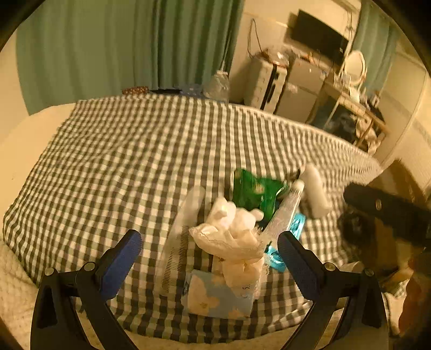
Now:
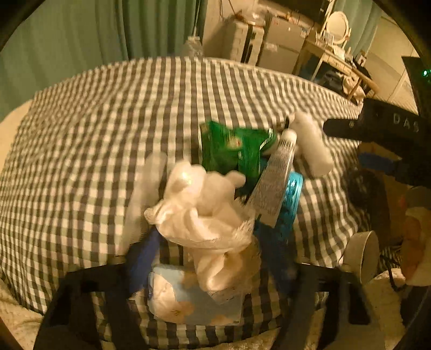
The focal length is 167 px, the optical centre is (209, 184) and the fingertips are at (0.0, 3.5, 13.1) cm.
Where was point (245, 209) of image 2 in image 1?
[260, 236]
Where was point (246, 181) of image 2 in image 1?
[264, 217]
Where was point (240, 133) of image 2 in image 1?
[263, 182]
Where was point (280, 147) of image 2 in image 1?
[291, 194]
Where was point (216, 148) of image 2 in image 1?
[245, 191]
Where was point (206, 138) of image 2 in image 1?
[238, 181]
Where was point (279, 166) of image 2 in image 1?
[288, 208]
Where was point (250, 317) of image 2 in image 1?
[255, 318]
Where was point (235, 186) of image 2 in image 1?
[256, 219]
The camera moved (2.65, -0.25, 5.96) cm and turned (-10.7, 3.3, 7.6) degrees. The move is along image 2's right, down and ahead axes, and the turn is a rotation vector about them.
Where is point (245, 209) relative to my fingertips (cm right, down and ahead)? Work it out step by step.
Same point in image 1: (260, 236)
Lens distortion: too large to triangulate
Depth by eye ≈ 13.4 cm
Right of the camera = (x − centre x) × depth ÷ focal length = (245 − 209) × 13.4 ÷ 167 = 2.9 cm
Down from the camera = (y − centre y) × depth ÷ focal length = (209 − 184) × 13.4 ÷ 167 = 2.0 cm
Offset = (right, down, depth) − fingertips = (2.9, 2.0, 13.4) − (0.0, 3.5, 13.1) = (2.9, -1.5, 0.3) cm
Between the fingers? maybe
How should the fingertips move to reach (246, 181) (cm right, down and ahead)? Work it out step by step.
Same point in image 1: (264, 217)
Lens distortion: small
Corrected for the turn = (264, 217) rotated by (10.7, -3.3, -7.6) degrees = (254, 179)
Parallax in x = 254 − 246 = 8 px, too small to triangulate
Depth by eye ≈ 15.1 cm
Right of the camera = (x − centre x) × depth ÷ focal length = (246 − 209) × 15.1 ÷ 167 = 3.3 cm
Down from the camera = (y − centre y) × depth ÷ focal length = (181 − 184) × 15.1 ÷ 167 = -0.3 cm
Offset = (right, down, depth) − fingertips = (3.3, -0.3, 15.1) − (0.0, 3.5, 13.1) = (3.3, -3.8, 2.0) cm
Between the fingers? no
